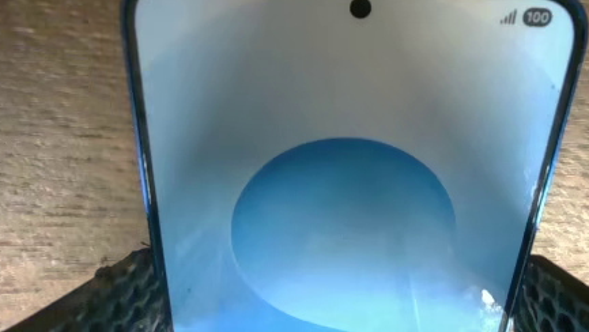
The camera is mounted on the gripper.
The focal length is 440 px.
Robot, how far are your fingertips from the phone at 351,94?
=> 1.7 inches
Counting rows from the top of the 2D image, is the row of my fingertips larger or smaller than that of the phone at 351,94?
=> larger
